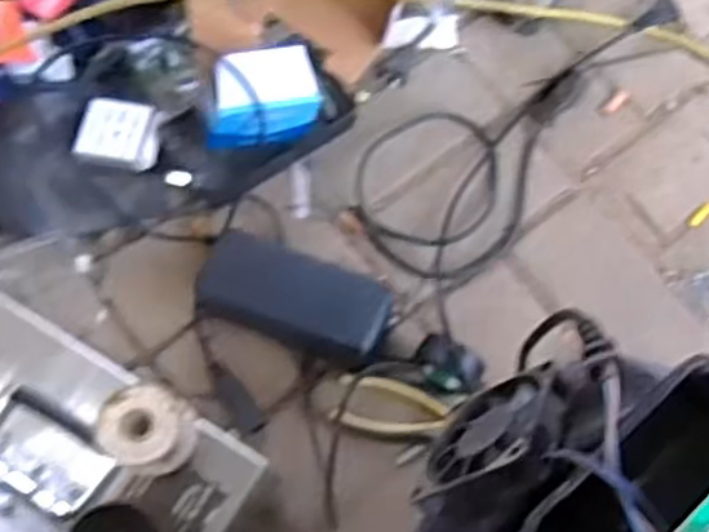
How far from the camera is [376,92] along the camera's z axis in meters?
0.851

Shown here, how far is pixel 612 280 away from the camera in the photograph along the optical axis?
2.554 feet

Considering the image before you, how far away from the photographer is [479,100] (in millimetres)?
841

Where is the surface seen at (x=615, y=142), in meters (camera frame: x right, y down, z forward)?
(0.251, -0.119, 0.830)

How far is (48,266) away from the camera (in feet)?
2.613

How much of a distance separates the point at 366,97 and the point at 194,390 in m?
0.311

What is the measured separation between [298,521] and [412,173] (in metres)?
0.320

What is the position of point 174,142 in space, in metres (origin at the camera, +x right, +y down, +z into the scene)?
(-0.156, -0.111, 0.836)

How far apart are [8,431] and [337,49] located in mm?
427

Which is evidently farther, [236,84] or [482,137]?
[482,137]

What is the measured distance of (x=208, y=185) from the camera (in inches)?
32.66

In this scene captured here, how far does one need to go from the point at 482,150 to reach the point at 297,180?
0.563 ft

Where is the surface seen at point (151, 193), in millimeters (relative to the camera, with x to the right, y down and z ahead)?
(-175, -64, 828)

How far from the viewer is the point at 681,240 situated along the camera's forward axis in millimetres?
790

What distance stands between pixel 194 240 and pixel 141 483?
0.244m

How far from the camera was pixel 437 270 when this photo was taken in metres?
0.776

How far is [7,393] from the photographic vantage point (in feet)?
2.220

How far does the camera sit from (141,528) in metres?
0.623

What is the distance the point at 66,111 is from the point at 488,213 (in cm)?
37.8
